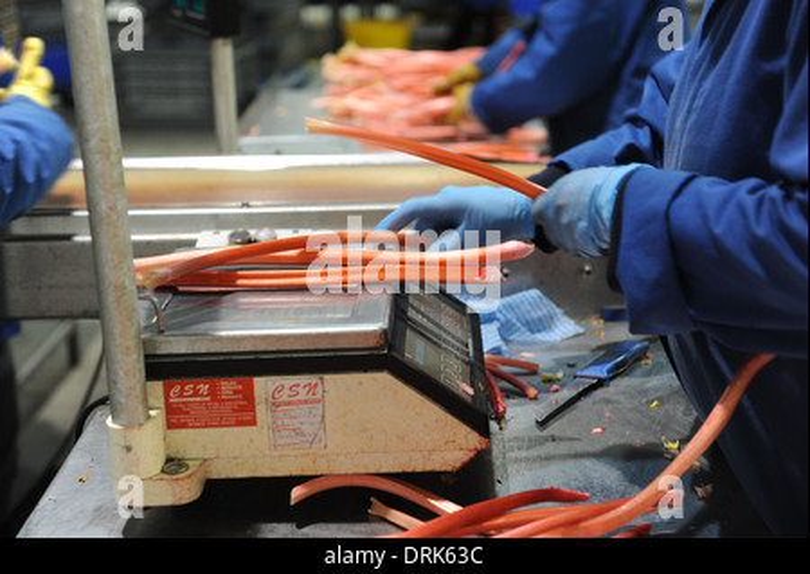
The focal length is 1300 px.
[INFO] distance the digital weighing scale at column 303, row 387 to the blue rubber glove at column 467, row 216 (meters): 0.29
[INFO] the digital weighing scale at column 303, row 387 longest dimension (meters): 0.37
